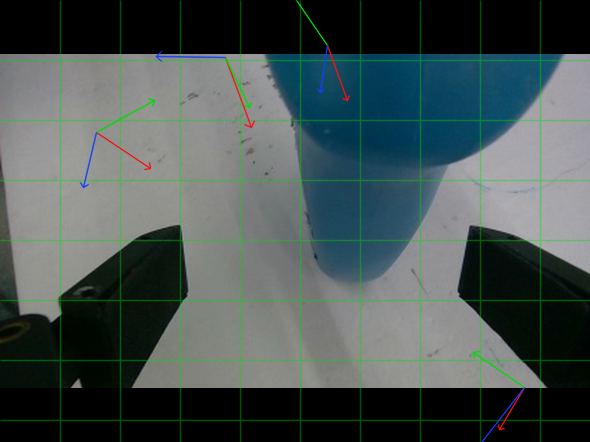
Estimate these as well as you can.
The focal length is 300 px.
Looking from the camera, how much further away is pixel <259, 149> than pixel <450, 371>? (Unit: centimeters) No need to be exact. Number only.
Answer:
6
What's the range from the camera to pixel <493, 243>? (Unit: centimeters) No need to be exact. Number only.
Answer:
8
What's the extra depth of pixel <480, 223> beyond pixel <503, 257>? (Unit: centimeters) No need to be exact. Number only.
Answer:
10
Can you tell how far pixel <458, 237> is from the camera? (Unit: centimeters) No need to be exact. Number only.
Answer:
18
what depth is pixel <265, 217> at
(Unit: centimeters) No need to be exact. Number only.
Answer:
20
